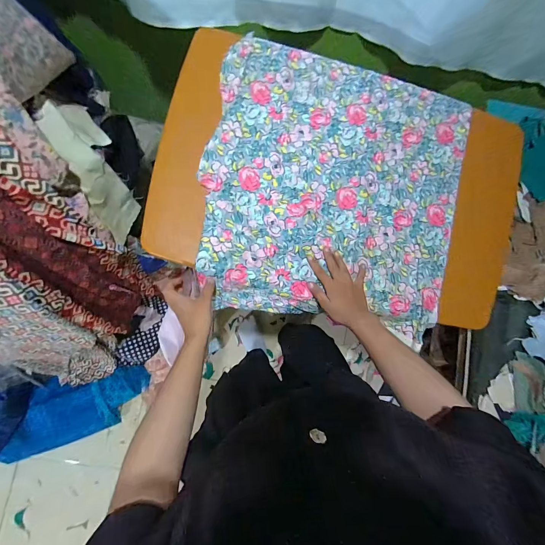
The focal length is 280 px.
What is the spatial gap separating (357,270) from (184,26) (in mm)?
693

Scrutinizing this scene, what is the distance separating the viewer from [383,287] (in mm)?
581

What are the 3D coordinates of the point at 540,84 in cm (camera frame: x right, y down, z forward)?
(70.2, -49.2, 74.4)

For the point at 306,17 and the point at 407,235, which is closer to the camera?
the point at 407,235

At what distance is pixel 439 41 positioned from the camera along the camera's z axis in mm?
668

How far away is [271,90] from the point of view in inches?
22.16

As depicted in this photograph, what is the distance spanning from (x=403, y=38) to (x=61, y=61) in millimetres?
754

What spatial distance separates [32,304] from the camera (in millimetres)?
590

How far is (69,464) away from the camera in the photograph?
1163mm

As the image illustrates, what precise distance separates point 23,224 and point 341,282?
591mm

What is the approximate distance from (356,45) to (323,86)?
0.290 metres

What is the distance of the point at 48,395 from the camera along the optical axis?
1.043m

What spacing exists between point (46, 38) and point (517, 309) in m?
1.163

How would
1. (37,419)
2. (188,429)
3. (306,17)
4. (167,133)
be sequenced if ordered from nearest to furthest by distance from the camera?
(188,429) < (167,133) < (306,17) < (37,419)

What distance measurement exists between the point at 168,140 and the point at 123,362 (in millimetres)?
901

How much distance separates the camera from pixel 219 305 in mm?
594

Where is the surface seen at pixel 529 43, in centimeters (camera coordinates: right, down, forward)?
(60.1, -53.4, 66.4)

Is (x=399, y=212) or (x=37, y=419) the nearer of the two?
(x=399, y=212)

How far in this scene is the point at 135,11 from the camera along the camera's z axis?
0.635 metres

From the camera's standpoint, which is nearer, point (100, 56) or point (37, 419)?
point (100, 56)

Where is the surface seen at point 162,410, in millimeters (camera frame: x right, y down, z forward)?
(-149, 187, 385)

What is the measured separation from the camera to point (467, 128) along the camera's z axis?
59.9cm

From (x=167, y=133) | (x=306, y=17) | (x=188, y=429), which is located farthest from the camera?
(x=306, y=17)
